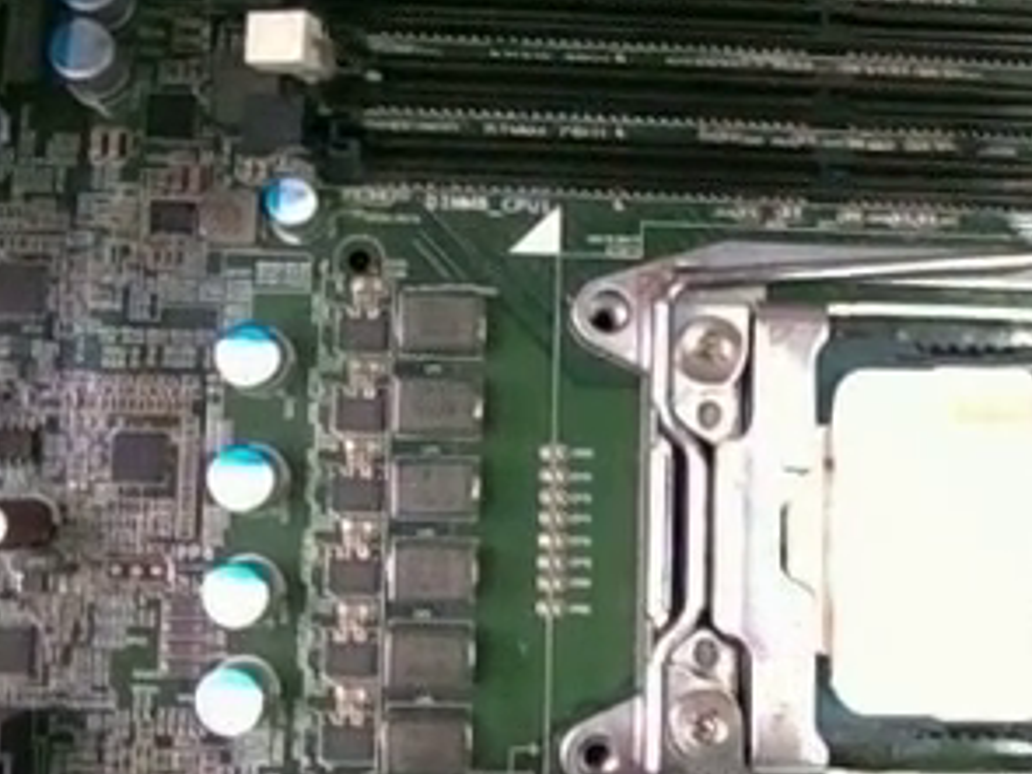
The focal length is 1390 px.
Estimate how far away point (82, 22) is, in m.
0.173
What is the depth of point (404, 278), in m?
0.181
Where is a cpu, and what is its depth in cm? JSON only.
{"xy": [984, 541], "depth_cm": 17.4}
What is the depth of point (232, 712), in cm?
16.5
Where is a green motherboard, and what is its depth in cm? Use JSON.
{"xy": [96, 355], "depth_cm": 17.7}
